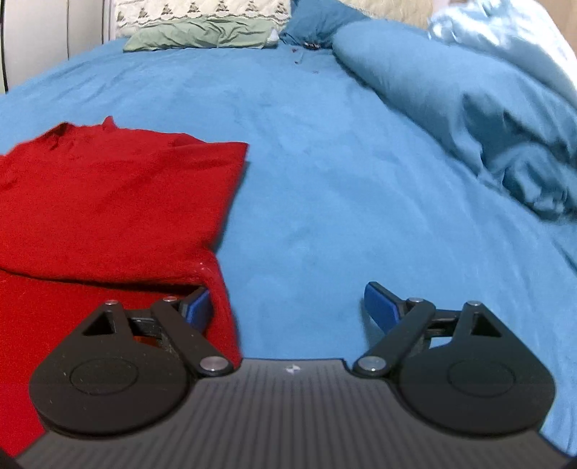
Q1. Along the viewing direction, how far away is point (115, 81)?
A1. about 419 millimeters

Q2. Distance from camera to point (479, 202): does it exceed 130 millimeters? Return a boolean.
A2. true

Q3. Tell me how much more distant point (391, 66) is than point (161, 364).
A3. about 368 millimeters

